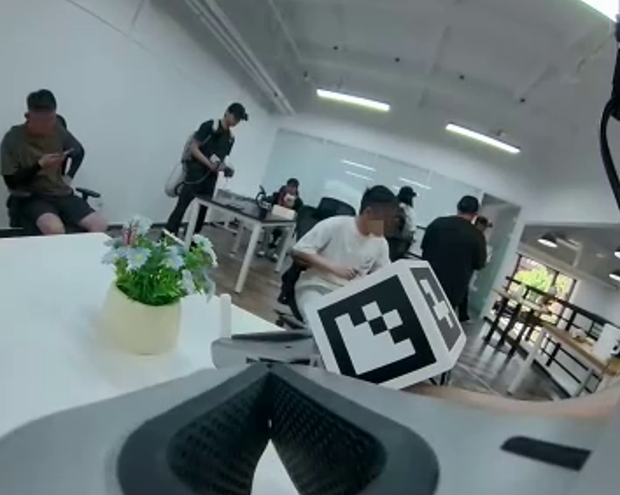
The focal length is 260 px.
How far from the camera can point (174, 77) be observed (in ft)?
8.550

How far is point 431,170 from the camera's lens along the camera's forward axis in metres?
4.812

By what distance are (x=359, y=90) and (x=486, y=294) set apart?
187.58 inches

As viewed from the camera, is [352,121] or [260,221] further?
[352,121]

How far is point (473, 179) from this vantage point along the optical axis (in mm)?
4712

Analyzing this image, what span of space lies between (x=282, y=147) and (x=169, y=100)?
9.160ft

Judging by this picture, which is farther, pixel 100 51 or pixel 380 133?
pixel 380 133

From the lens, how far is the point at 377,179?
4.985 m

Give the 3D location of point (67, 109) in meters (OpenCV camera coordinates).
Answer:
(-2.072, -1.217, 1.544)

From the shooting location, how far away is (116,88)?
1937 mm

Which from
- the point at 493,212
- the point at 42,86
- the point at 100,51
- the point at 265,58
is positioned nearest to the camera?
the point at 42,86

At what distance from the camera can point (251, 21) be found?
3.058m

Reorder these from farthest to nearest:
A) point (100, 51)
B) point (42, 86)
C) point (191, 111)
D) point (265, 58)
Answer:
point (265, 58)
point (191, 111)
point (100, 51)
point (42, 86)

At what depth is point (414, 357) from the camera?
13.7 cm

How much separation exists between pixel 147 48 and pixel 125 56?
327 millimetres

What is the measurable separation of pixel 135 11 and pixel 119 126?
48.68 inches

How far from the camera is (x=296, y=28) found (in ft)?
11.621

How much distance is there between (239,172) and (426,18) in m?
3.971

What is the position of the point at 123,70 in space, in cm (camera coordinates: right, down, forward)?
(-181.2, -179.4, 191.8)

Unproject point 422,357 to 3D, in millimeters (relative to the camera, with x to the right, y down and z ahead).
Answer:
(62, 59, 135)

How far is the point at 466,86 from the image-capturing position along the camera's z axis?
145.54 inches

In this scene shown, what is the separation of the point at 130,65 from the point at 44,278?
285.2 centimetres
